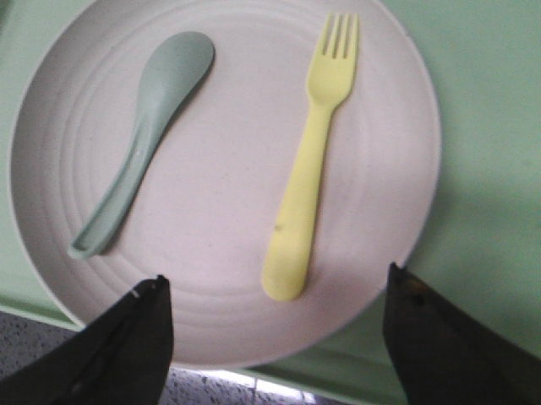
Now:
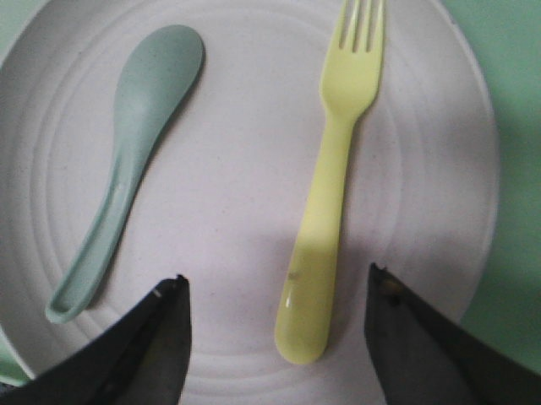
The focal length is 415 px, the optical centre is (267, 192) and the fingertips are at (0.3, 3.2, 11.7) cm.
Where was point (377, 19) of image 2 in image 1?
[352, 34]
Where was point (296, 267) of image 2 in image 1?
[281, 221]
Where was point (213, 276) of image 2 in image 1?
[211, 230]
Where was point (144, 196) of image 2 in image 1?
[157, 163]
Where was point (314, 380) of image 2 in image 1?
[293, 314]
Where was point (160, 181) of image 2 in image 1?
[171, 152]
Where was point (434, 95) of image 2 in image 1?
[394, 93]
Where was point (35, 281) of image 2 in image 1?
[58, 228]
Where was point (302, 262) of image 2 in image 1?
[286, 217]
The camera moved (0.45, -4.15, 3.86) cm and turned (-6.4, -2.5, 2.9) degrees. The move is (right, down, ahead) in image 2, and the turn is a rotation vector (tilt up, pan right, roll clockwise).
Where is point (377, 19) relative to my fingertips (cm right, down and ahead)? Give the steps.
Match in image 1: (352, 34)
Lens distortion: small
With the camera's turn undone = (352, 34) rotated by (6.4, 2.5, -2.9) degrees = (366, -29)
Parallax in y = -29 - 19 = -48 px
Pixels from centre = -29 - 192 = -221 px
Depth = (focal length × move down - pixels from centre × move ahead) / parallax = (415 × (-4.15) - (-221) × 3.86) / (-48) = (-1722.25 - (-853.06)) / (-48) = -869.19 / (-48) = 18.1 cm
Right of the camera = (x - centre x) × depth / focal length = (377 - 267) × 18.1 / 415 = 4.8 cm
Down from the camera = (y - centre y) × depth / focal length = (19 - 192) × 18.1 / 415 = -7.5 cm
From the fingertips = (right, down, depth) - fingertips = (4.8, -7.5, 18.1) - (0.3, 3.2, 11.7) = (4.5, -10.7, 6.4) cm
Between the fingers? no
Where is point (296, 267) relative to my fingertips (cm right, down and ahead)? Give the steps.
Match in image 1: (281, 221)
Lens distortion: small
With the camera's turn undone = (281, 221) rotated by (6.4, 2.5, -2.9) degrees = (299, 173)
Parallax in y = 173 - 267 = -94 px
Pixels from centre = 173 - 192 = -19 px
Depth = (focal length × move down - pixels from centre × move ahead) / parallax = (415 × (-4.15) - (-19) × 3.86) / (-94) = (-1722.25 - (-73.34)) / (-94) = -1648.91 / (-94) = 17.5 cm
Right of the camera = (x - centre x) × depth / focal length = (296 - 267) × 17.5 / 415 = 1.2 cm
Down from the camera = (y - centre y) × depth / focal length = (267 - 192) × 17.5 / 415 = 3.2 cm
From the fingertips = (right, down, depth) - fingertips = (1.2, 3.2, 17.5) - (0.3, 3.2, 11.7) = (0.9, 0.0, 5.8) cm
Between the fingers? no
